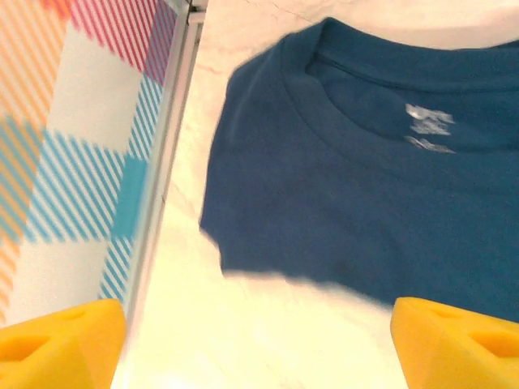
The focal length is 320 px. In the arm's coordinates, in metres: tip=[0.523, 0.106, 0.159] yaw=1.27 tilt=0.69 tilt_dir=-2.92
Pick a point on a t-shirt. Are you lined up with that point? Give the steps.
T-shirt: at (362, 170)
Spot straight below the gripper: (324, 275)
Error right in the image: about 0.025 m
Error up in the image: about 0.060 m
Image right, in the arm's axes = (cos(yaw), sin(yaw)) = (cos(1.27), sin(1.27)) = (0.296, 0.955)
Image up, in the arm's axes = (-sin(yaw), cos(yaw)) = (-0.955, 0.296)
Move = error right * image right + error up * image up = 0.025 * (0.296, 0.955) + 0.060 * (-0.955, 0.296) = (-0.050, 0.042) m
Target = tip + move = (0.523, 0.106) + (-0.050, 0.042) = (0.473, 0.148) m
Length of the move = sqrt((-0.050)^2 + 0.042^2) = 0.065 m
Lined up (within 0.02 m)? 0.065 >= 0.02, so no
